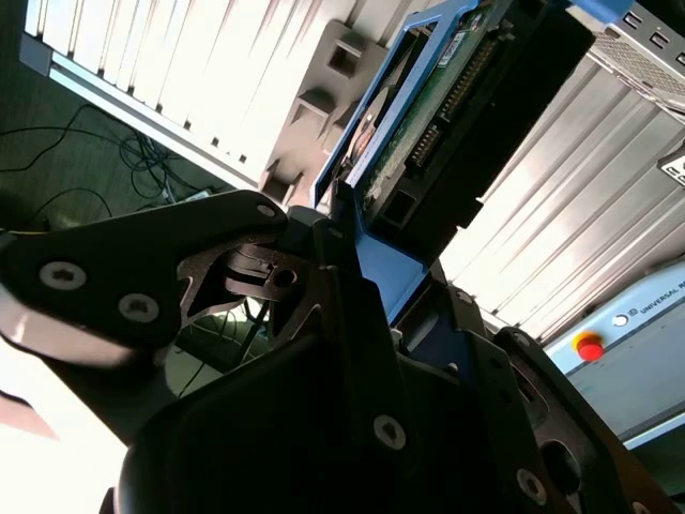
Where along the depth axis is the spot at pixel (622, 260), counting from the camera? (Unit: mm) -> 525
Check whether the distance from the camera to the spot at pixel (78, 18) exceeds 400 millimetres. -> Yes
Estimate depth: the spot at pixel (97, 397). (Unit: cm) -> 6.3
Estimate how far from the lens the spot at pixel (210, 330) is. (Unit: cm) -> 185.2
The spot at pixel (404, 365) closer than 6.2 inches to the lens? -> Yes
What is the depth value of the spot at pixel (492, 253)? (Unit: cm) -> 54.9
